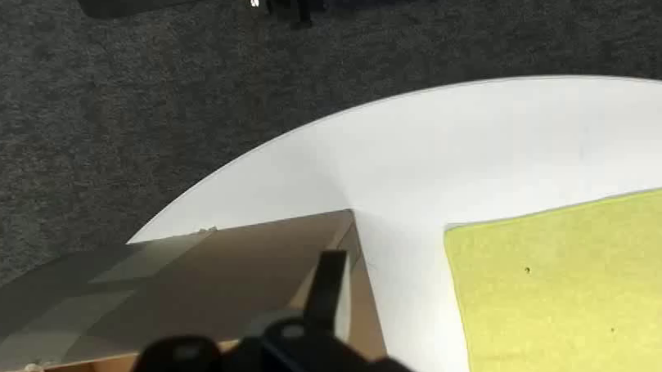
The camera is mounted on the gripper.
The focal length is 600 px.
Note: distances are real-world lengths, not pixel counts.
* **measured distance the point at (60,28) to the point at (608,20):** 1269 mm
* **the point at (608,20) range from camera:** 1215 mm
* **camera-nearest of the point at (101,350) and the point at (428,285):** the point at (101,350)
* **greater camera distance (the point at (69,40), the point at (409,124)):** the point at (69,40)
